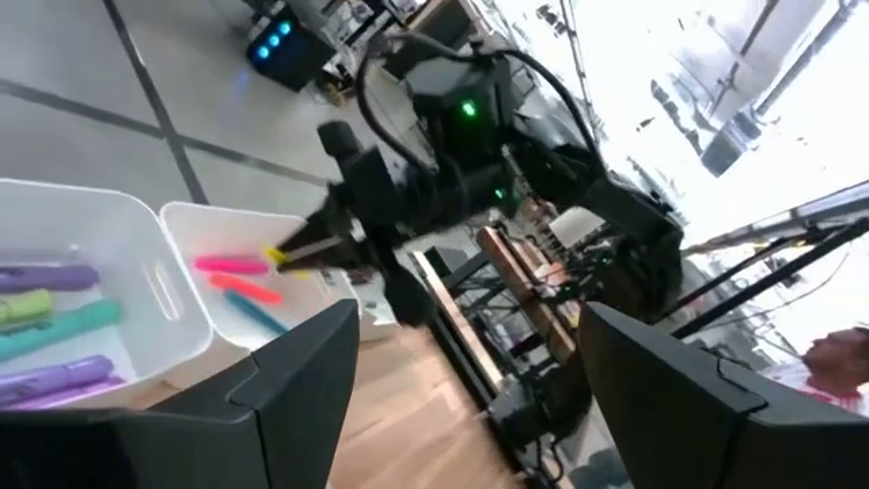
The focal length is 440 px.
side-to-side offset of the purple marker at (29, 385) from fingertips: left 25.5 centimeters
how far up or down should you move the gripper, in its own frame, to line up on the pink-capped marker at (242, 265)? down 12.8 centimeters
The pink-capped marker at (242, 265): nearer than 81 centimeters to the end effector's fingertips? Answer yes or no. yes
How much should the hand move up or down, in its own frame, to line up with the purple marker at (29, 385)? down 11.0 centimeters
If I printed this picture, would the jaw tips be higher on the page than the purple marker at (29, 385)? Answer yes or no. yes
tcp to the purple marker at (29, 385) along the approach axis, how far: 12.0 centimeters
